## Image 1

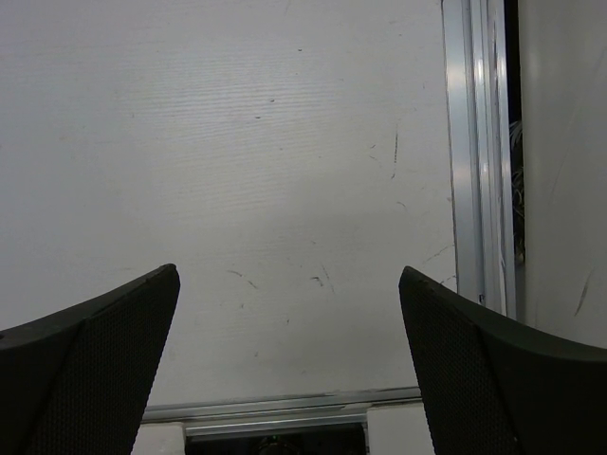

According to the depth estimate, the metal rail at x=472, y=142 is 39.0 centimetres from the camera.
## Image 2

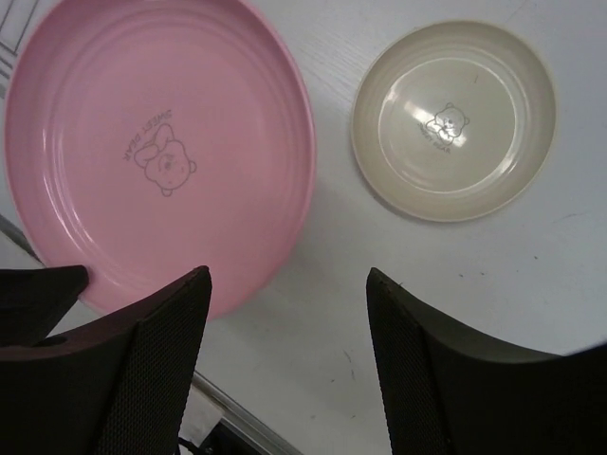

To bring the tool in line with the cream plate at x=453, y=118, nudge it right.
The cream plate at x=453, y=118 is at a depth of 39.1 centimetres.
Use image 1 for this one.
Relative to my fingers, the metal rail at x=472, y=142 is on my right.
